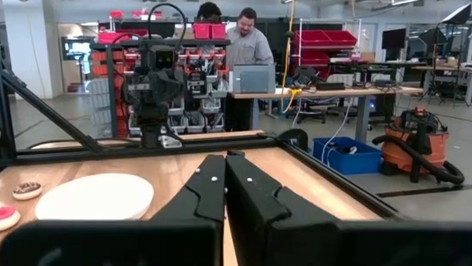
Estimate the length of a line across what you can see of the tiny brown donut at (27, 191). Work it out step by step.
True span ~ 5.3 cm
Opposite edges: (13, 191), (40, 191)
Span in pixels = 40 - 13 = 27 px
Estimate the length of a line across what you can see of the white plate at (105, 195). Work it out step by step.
True span ~ 19.6 cm
Opposite edges: (42, 196), (152, 196)
Span in pixels = 152 - 42 = 110 px
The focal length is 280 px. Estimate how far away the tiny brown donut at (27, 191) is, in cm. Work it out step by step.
Distance from the camera = focal length * true span / span in pixels = 280 * 5.3 / 27 = 55.0 cm
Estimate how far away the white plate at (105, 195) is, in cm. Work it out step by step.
Distance from the camera = focal length * true span / span in pixels = 280 * 19.6 / 110 = 49.9 cm
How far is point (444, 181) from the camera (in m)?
2.153
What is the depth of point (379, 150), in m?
2.366
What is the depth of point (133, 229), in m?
0.035
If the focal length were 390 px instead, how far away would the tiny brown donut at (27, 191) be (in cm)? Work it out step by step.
Distance from the camera = focal length * true span / span in pixels = 390 * 5.3 / 27 = 76.6 cm
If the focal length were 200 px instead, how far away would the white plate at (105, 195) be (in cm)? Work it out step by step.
Distance from the camera = focal length * true span / span in pixels = 200 * 19.6 / 110 = 35.6 cm
